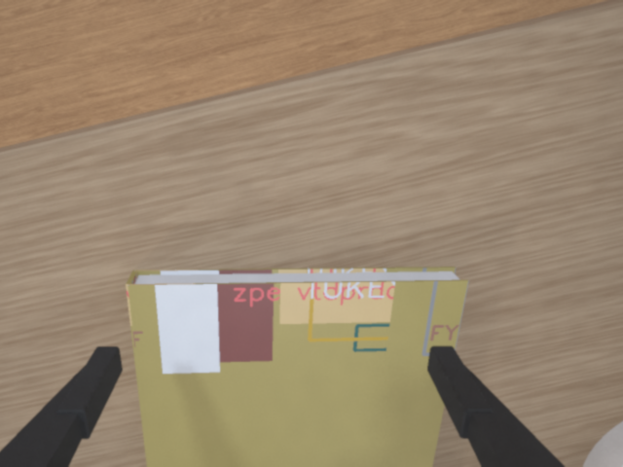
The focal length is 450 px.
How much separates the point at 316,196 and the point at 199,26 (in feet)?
2.642

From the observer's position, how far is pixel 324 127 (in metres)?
0.184

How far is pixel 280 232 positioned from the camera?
198 mm

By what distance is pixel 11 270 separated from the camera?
0.188 metres

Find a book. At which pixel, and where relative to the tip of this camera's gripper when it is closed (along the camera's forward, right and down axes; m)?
[291,364], offset (0.055, 0.003, 0.018)

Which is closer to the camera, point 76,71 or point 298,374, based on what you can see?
point 298,374

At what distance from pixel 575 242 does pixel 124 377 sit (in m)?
0.223

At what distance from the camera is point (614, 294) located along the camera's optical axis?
9.23 inches

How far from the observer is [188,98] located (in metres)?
0.912

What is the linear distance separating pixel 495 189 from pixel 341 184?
0.068 meters

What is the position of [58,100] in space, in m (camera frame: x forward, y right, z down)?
(0.877, -0.508, -0.267)

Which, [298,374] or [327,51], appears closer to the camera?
[298,374]

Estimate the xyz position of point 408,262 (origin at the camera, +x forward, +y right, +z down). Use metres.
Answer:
(0.212, 0.044, 0.013)

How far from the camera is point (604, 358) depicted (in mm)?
249

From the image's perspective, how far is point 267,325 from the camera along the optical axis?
19.8 cm

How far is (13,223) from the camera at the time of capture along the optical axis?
0.591 feet

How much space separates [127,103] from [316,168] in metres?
0.837
